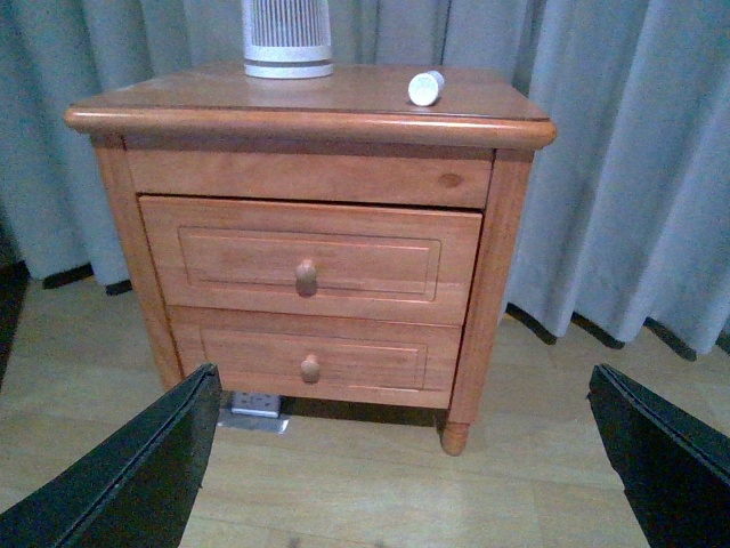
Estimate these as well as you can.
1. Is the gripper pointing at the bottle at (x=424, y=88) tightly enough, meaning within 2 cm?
Nope
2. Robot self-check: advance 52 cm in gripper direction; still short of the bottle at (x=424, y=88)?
Nope
